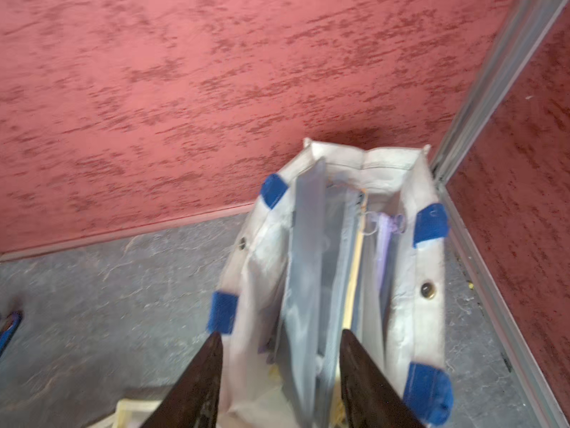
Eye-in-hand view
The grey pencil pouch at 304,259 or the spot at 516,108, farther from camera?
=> the spot at 516,108
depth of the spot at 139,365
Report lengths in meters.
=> 0.444m
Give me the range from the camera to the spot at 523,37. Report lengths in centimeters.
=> 30.7cm
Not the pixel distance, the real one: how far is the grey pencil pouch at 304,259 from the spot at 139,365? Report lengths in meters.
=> 0.399m
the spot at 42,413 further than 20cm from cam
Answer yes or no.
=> yes
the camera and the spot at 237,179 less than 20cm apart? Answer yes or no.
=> no
